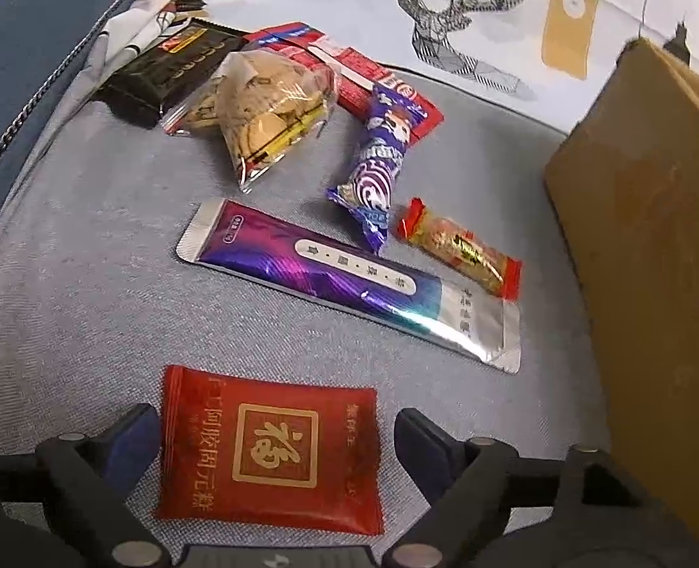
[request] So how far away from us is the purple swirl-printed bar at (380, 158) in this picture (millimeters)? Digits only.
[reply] 239
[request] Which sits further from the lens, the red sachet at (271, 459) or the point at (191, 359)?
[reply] point at (191, 359)
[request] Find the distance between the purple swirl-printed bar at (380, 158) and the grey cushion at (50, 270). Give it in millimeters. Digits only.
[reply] 167
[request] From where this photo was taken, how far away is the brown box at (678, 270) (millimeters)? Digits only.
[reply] 192
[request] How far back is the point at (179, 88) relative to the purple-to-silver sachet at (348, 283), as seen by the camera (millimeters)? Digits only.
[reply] 50
